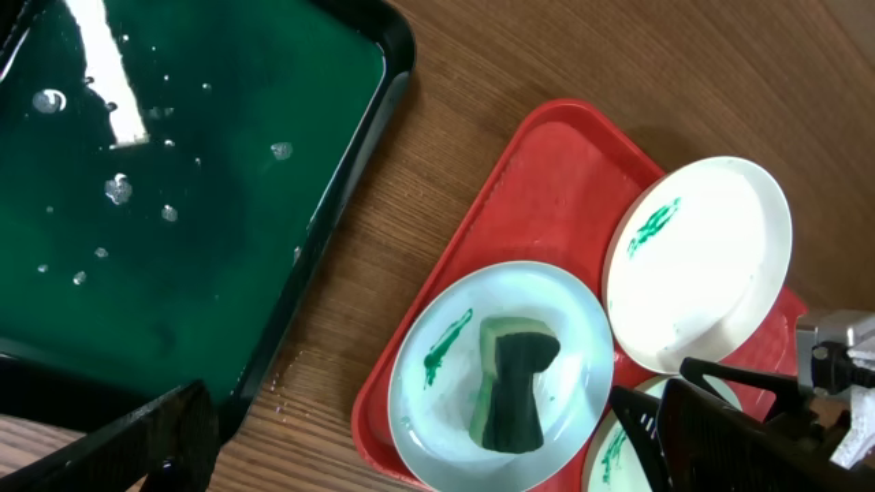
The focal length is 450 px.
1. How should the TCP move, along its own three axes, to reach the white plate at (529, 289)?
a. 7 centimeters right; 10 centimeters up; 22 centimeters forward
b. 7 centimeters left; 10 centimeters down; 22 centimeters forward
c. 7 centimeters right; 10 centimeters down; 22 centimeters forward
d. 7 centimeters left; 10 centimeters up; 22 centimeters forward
c
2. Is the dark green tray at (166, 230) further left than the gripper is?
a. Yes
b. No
a
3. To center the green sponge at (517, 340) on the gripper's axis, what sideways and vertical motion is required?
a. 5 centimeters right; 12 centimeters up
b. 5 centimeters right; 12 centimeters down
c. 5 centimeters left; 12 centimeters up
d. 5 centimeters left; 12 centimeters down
b
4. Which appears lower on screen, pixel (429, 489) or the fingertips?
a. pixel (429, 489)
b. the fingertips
a
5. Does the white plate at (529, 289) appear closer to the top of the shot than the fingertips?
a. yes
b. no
a
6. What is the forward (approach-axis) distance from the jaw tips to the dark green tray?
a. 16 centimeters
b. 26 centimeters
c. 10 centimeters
a
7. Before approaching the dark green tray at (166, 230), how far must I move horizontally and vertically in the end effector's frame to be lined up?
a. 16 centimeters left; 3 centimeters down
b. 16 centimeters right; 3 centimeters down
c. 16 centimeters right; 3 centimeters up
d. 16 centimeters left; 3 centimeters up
a
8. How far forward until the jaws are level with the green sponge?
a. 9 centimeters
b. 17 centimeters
b
